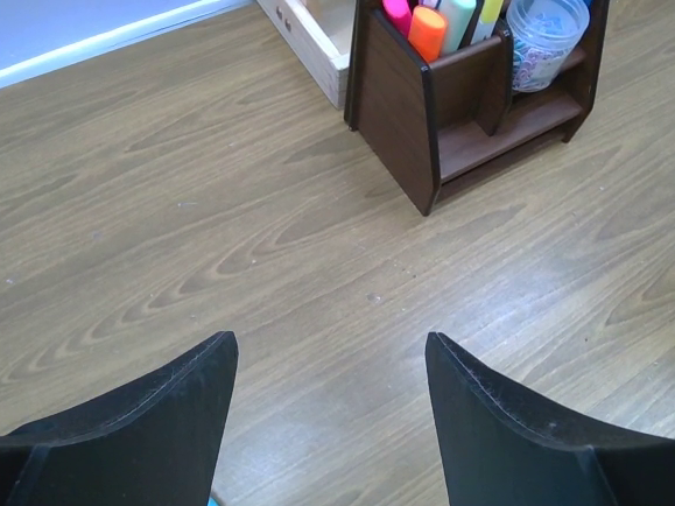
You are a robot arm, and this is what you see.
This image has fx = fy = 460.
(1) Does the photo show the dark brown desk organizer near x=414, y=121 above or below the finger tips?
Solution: above
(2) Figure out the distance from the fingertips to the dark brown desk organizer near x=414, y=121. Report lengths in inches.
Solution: 10.4 inches
